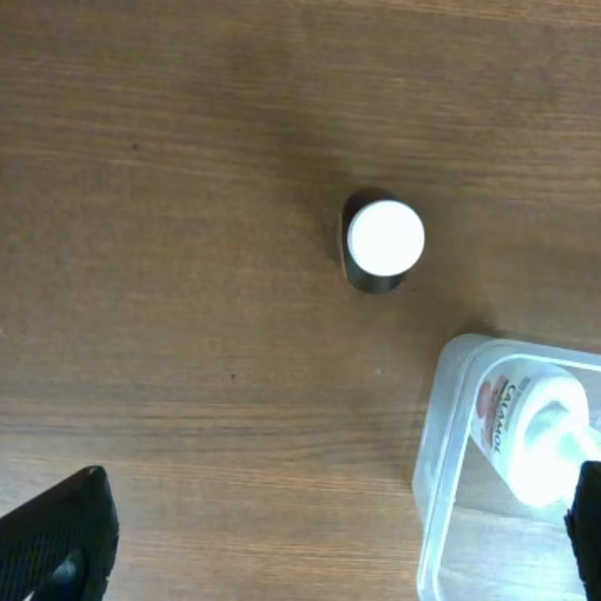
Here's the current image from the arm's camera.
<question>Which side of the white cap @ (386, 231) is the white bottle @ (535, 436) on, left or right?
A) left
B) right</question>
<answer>B</answer>
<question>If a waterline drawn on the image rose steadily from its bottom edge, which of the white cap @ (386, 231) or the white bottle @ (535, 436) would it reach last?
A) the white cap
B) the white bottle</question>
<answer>A</answer>
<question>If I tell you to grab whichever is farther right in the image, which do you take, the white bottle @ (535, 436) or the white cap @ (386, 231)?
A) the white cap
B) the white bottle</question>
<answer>B</answer>
